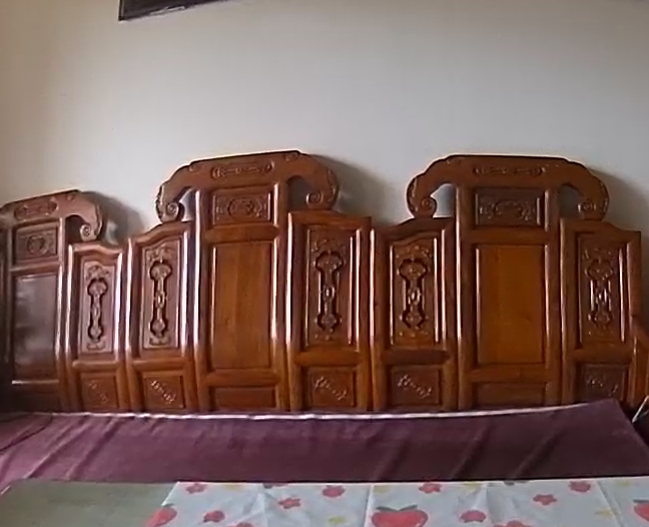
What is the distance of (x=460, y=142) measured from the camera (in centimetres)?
159.5

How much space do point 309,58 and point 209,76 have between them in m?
0.290

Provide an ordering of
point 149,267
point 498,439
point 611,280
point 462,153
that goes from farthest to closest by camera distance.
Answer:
1. point 149,267
2. point 462,153
3. point 611,280
4. point 498,439

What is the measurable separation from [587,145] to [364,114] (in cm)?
59.7

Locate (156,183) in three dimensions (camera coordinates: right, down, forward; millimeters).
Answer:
(-497, -248, 1768)

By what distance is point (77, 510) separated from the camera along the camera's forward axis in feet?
2.938

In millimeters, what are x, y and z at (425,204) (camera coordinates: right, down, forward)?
(254, -153, 1583)

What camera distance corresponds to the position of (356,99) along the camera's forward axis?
1637 millimetres

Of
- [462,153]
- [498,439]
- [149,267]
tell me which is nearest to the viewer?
[498,439]

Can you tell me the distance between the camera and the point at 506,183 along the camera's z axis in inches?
60.43

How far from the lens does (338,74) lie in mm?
1641

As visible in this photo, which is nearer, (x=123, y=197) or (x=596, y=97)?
(x=596, y=97)

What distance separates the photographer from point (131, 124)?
176.7 centimetres

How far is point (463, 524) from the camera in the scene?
767mm

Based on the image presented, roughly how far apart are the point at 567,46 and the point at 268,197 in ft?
2.911

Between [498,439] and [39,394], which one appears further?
[39,394]

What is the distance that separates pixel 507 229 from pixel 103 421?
1.192 m

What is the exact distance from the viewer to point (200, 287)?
1.678 meters

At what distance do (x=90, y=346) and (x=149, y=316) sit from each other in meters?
0.219

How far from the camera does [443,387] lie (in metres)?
1.518

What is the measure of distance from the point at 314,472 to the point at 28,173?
1.376 meters

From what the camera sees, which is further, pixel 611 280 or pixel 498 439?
pixel 611 280

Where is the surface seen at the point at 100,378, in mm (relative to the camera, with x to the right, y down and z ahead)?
(-668, 294, 1712)
